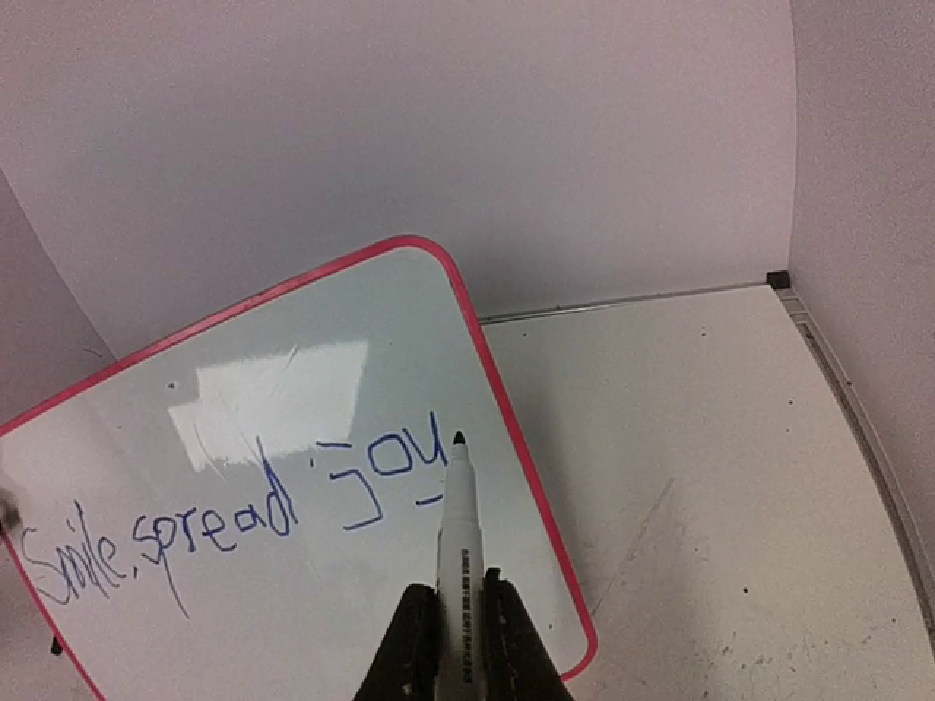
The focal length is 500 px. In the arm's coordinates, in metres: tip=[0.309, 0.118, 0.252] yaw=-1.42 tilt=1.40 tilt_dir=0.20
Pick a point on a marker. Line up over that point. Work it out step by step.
Marker: at (459, 562)
Where the gripper would land: (468, 604)
Error right in the image ≈ 0.000 m
Error up in the image ≈ 0.007 m
Image right, in the arm's axes = (cos(yaw), sin(yaw)) = (cos(-1.42), sin(-1.42)) = (0.150, -0.989)
Image up, in the arm's axes = (-sin(yaw), cos(yaw)) = (0.989, 0.150)
Move = error right · image right + error up · image up = 0.000 · (0.150, -0.989) + 0.007 · (0.989, 0.150) = (0.007, 0.001) m
Goal = tip + move = (0.309, 0.118) + (0.007, 0.001) = (0.316, 0.119) m
Distance to move = √(0.007² + 0.001²) = 0.007 m
Lined up before the move (within 0.02 m)? 0.007 < 0.02, so yes
